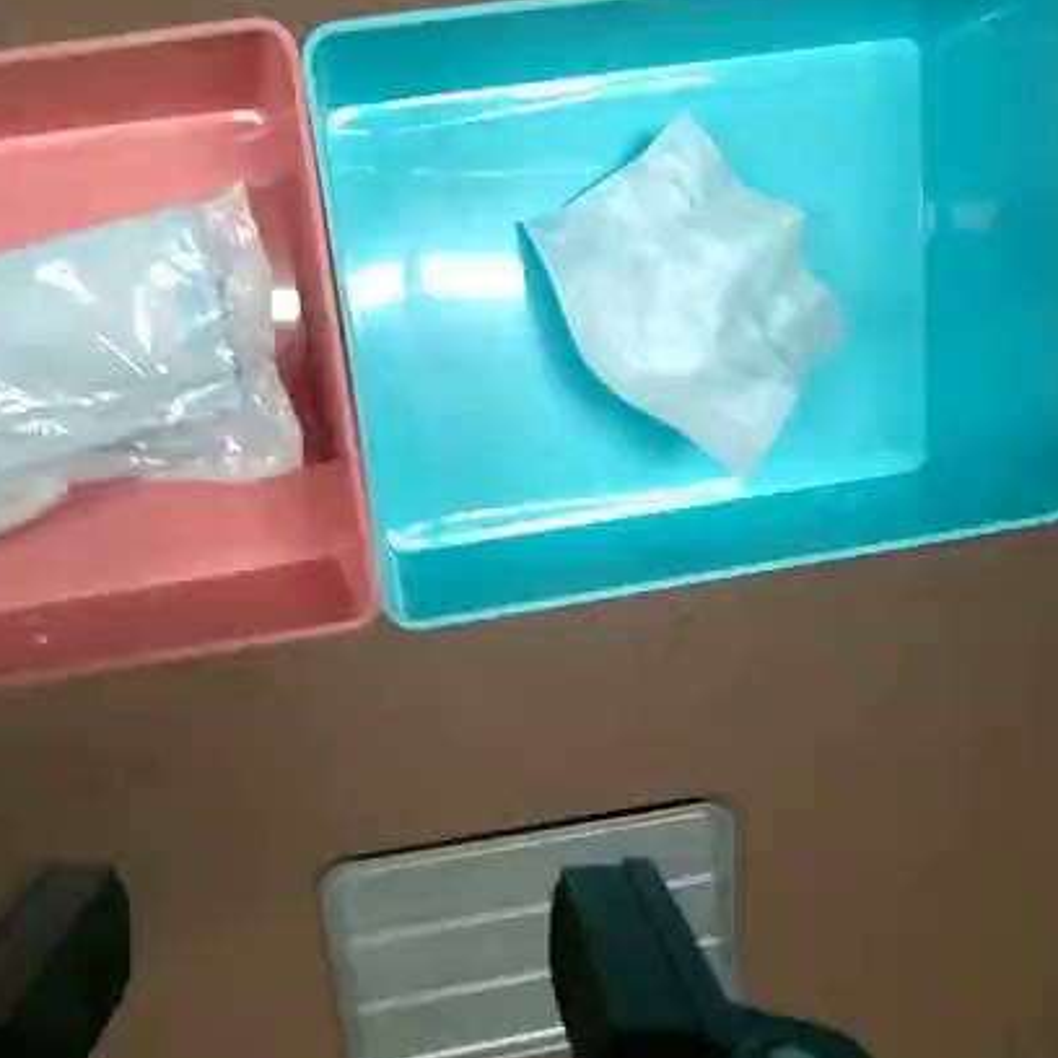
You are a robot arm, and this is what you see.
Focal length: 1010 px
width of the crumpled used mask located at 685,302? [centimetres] 14.0
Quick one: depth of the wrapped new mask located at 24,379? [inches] 17.6
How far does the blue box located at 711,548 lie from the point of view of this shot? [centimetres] 47.2
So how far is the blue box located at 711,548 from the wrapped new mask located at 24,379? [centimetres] 32.4
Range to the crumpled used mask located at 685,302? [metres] 0.499
